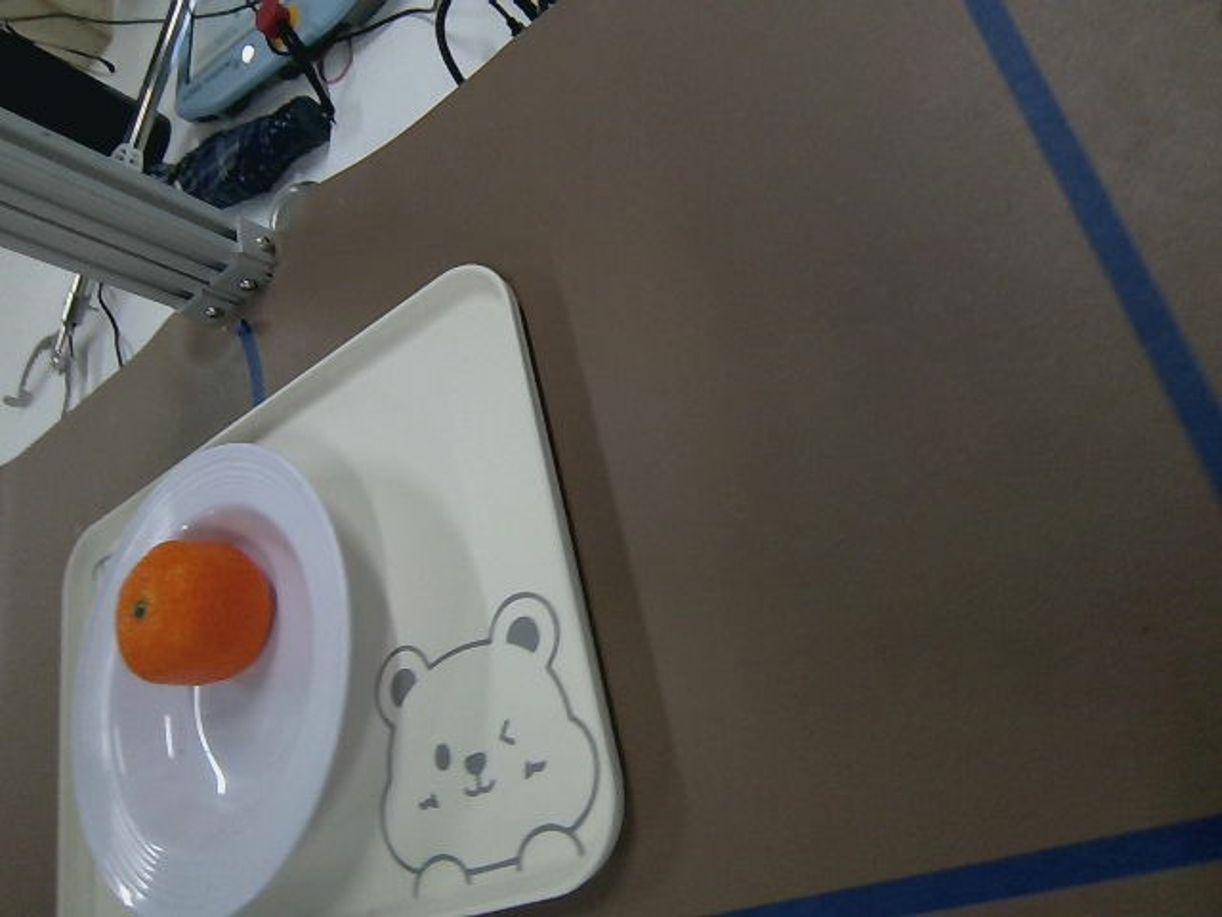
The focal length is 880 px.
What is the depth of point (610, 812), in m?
0.311
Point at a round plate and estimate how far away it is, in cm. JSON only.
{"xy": [201, 782], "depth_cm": 45.3}
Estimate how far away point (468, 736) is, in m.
0.361
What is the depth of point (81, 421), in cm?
61.6
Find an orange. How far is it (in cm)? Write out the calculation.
Pixel: (193, 616)
Opposite edges: (194, 541), (194, 682)
Apparent size = 682 - 541 = 141 px
Actual size ~ 6.8 cm
Distance = focal length * actual size / apparent size = 880 * 6.8 / 141 = 42.4 cm
